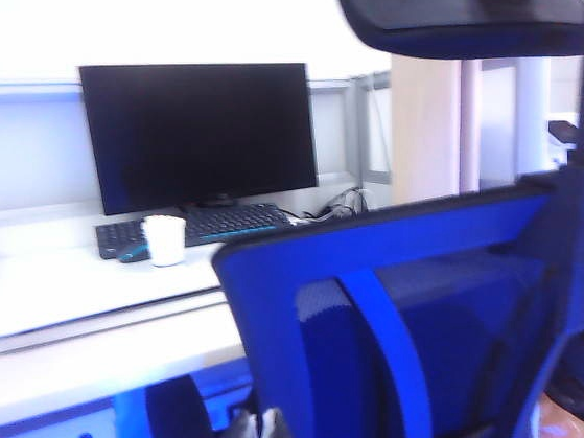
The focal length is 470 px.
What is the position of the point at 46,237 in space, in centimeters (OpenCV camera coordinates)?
(-60.9, 4.7, 120.7)

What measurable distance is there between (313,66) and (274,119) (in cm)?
28.1

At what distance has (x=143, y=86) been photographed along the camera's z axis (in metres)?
1.165

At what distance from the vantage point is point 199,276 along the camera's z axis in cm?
91.2

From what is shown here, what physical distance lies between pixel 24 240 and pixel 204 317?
0.614 metres

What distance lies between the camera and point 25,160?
1192mm

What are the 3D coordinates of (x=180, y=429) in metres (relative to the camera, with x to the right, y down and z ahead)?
(-0.155, 0.293, 0.662)

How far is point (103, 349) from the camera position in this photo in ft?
2.485

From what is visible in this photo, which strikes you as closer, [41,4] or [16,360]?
[16,360]

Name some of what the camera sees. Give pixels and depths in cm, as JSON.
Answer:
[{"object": "black flat monitor", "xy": [197, 134], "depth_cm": 123.0}, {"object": "dark keyboard", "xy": [202, 227], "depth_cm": 116.7}, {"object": "white cup", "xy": [164, 238], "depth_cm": 93.3}]

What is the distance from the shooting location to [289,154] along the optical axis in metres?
1.330

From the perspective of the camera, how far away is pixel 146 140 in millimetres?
1184

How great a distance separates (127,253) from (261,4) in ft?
2.609

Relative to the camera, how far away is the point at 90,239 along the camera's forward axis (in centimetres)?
125.0

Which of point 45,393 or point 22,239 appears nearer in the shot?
point 45,393

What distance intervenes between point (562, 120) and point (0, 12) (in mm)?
1360

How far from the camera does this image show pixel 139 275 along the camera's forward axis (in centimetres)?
94.8
